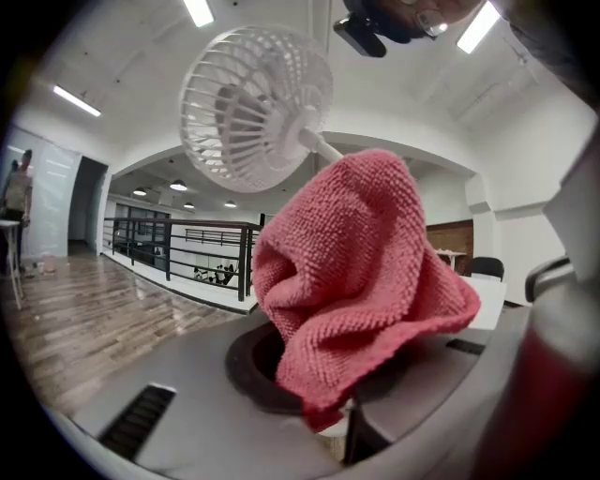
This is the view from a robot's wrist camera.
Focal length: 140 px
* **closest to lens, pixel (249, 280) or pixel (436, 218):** Pixel (249, 280)
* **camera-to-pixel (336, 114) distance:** 1.46 meters
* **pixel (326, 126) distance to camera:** 1.45 meters
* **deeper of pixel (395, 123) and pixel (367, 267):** Pixel (395, 123)
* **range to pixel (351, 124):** 1.45 meters
